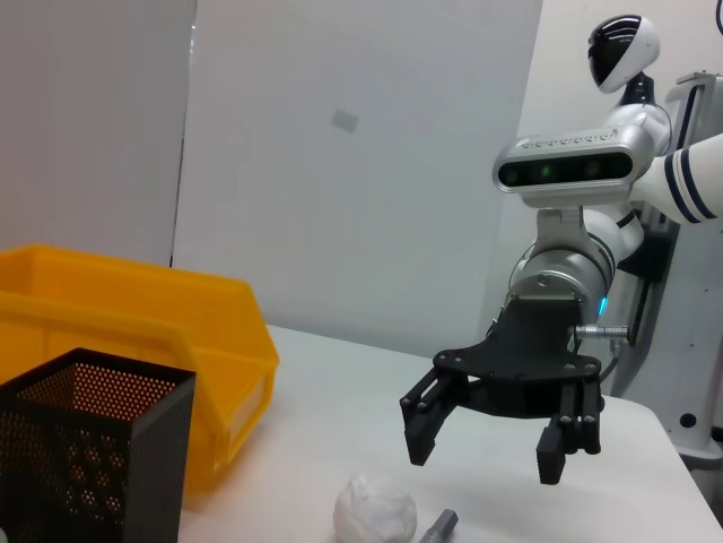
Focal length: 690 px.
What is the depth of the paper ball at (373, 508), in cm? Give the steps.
Physical span ≈ 5.0 cm
Opposite edges: (334, 508), (416, 508)
Span in pixels = 416 - 334 = 82 px
Depth = focal length * physical span / span in pixels = 690 * 5.0 / 82 = 42.1 cm
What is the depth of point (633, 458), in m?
0.619
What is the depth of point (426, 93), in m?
0.801
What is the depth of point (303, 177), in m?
0.836
